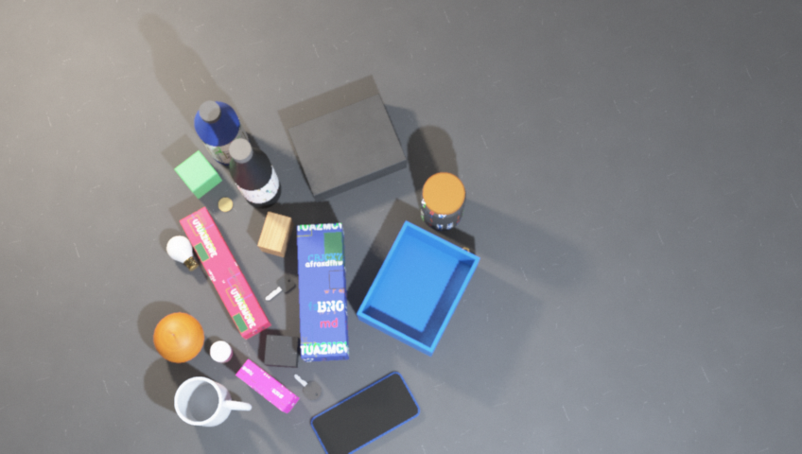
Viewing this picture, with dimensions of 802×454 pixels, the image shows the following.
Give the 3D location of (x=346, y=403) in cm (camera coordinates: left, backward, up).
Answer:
(8.1, -162.7, -26.4)

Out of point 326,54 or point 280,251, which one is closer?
point 280,251

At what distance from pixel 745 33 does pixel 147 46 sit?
966mm

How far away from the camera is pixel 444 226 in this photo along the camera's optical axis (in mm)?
1651

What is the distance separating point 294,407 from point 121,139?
506mm

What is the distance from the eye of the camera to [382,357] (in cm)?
164.9

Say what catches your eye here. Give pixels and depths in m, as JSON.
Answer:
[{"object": "key", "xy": [282, 286], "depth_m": 1.670}, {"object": "block", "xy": [275, 234], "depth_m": 1.643}]

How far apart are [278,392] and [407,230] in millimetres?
310

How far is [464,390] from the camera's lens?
1638mm

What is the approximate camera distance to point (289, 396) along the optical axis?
1566 mm

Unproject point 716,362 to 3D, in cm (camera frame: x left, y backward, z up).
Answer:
(-47.7, -164.4, -20.5)

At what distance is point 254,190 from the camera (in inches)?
62.42

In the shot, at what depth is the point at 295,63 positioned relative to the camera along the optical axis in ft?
5.74

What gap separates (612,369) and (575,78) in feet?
1.52

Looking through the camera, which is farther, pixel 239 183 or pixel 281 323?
pixel 281 323

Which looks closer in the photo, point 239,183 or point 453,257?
point 239,183

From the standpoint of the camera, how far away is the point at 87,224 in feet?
5.56

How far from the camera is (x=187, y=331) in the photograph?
5.235 ft
